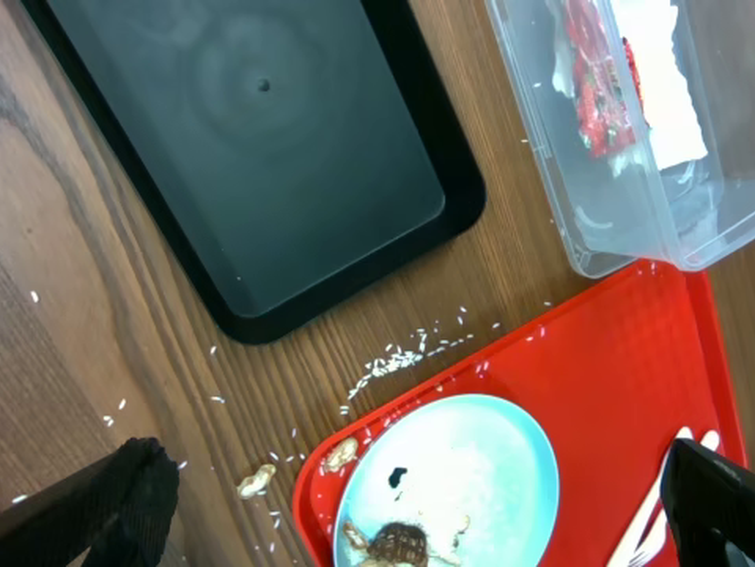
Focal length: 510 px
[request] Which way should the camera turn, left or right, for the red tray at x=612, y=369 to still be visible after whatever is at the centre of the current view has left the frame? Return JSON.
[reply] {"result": "right"}
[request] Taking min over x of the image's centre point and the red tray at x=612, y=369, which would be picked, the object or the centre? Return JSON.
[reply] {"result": "the centre"}
